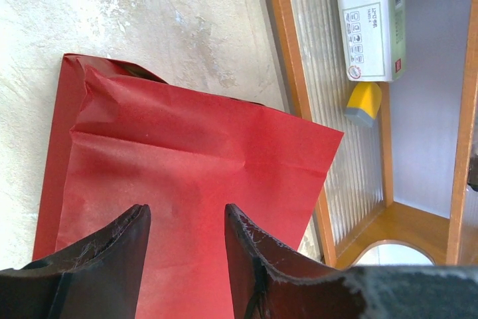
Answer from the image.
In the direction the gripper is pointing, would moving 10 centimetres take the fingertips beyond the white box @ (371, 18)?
no
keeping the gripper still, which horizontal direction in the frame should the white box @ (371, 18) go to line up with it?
left
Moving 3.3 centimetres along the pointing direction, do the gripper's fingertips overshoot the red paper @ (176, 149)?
no
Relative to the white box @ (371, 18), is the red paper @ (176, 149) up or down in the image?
down
